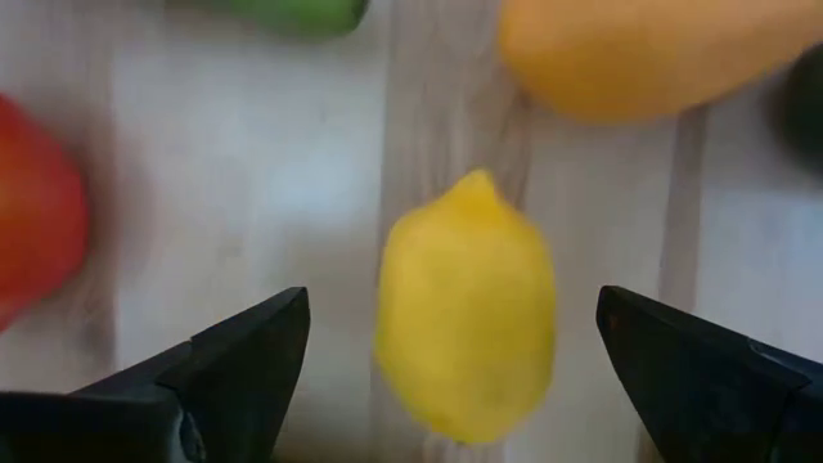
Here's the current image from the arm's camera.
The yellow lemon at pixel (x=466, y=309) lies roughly 0.4 centimetres from the fingertips.
